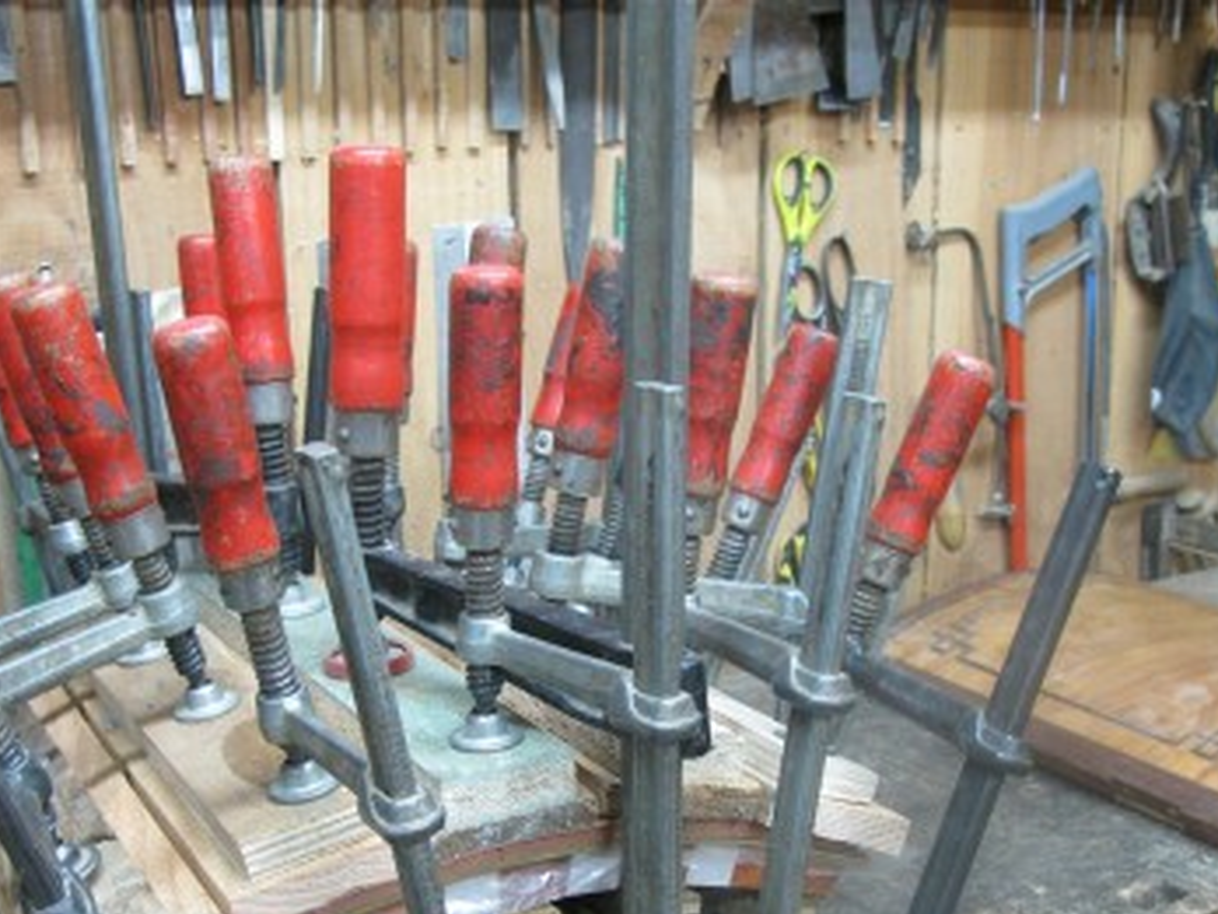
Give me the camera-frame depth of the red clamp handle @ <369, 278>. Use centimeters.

Maybe 135.3 centimeters.

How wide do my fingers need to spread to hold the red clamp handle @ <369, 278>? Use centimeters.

3.9 centimeters or so.

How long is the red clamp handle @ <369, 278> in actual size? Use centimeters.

It's 13.3 centimeters long.

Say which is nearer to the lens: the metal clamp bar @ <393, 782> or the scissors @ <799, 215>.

Going with the metal clamp bar.

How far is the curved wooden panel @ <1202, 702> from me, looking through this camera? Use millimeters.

Approximately 1802 millimeters.

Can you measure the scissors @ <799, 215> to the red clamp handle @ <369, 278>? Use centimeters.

Around 100.1 centimeters, point to point.

